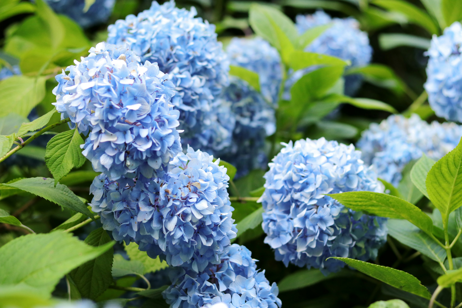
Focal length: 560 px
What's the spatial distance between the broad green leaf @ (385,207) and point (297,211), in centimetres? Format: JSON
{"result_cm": 10.2}
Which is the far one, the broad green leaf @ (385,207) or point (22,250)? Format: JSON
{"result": "broad green leaf @ (385,207)"}
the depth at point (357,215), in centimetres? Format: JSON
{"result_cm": 66.3}
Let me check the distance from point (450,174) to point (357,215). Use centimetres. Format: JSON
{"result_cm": 11.4}
